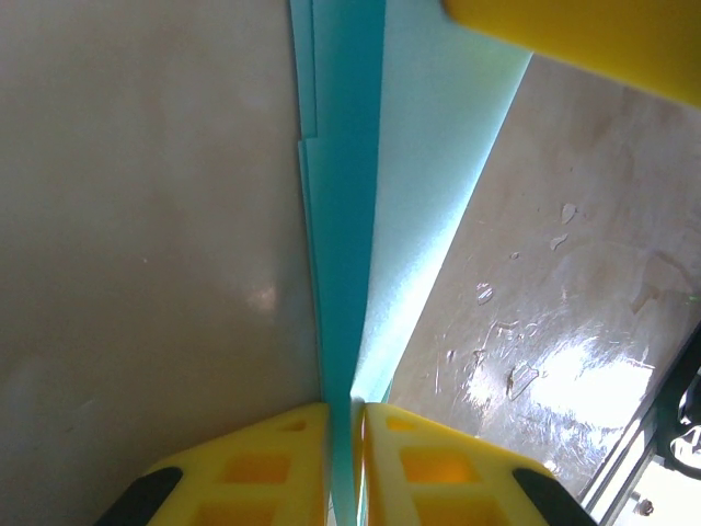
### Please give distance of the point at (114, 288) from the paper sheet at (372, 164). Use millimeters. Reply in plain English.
In the real scene, the point at (114, 288) and the paper sheet at (372, 164) are separated by 49 millimetres, point to point.

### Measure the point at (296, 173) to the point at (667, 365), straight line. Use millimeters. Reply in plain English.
Measured in 3D, the distance from the point at (296, 173) to the point at (667, 365) is 273 millimetres.

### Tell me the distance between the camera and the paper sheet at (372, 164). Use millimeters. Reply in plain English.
The camera is separated from the paper sheet at (372, 164) by 82 millimetres.

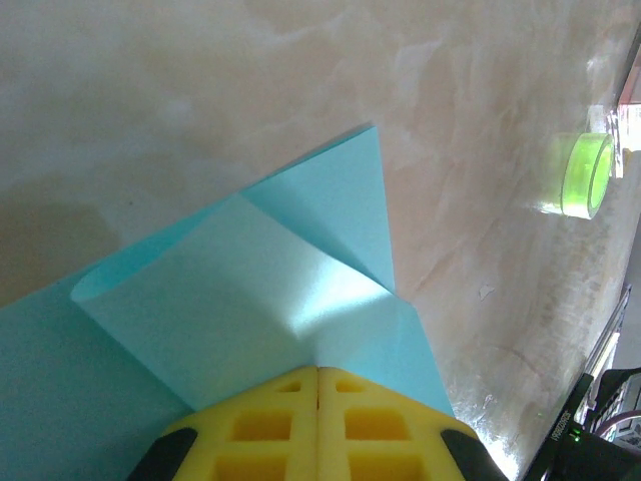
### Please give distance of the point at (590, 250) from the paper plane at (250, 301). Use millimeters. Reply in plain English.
In the real scene, the point at (590, 250) and the paper plane at (250, 301) are separated by 321 millimetres, point to point.

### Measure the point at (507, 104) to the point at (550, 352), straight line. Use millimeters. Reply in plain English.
Measured in 3D, the distance from the point at (507, 104) to the point at (550, 352) is 218 millimetres.

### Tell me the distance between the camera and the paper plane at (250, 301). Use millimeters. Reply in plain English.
The camera is separated from the paper plane at (250, 301) by 75 millimetres.

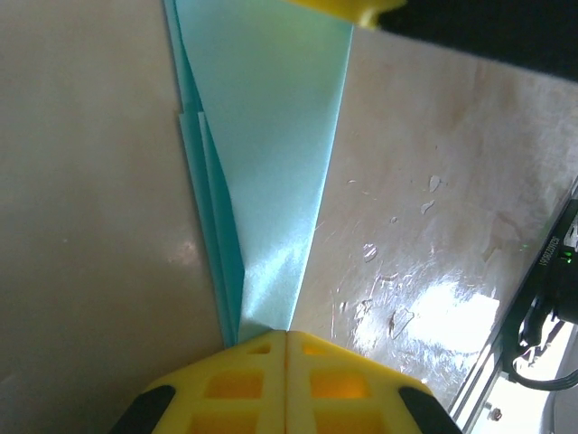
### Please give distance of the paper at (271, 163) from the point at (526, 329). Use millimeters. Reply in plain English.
In the real scene, the paper at (271, 163) and the point at (526, 329) are separated by 287 millimetres, point to point.

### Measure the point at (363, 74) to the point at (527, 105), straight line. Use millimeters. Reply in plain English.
Measured in 3D, the distance from the point at (363, 74) to the point at (527, 105) is 167 millimetres.

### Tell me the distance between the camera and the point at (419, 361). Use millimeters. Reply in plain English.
The camera is separated from the point at (419, 361) by 166 millimetres.

